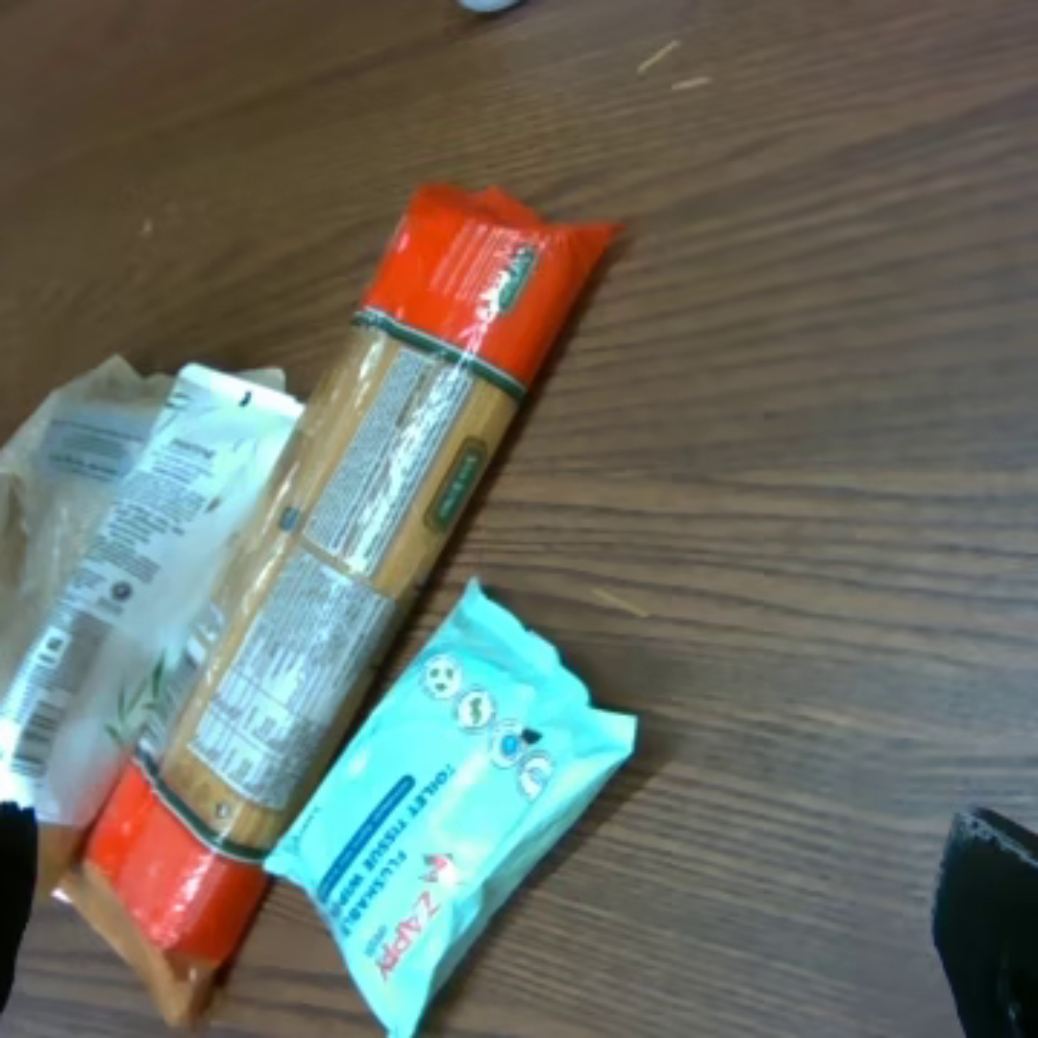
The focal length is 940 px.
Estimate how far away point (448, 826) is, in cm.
27.1
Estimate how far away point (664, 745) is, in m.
0.27
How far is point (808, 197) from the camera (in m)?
0.30
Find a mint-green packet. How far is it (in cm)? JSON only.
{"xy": [482, 753], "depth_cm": 27.6}
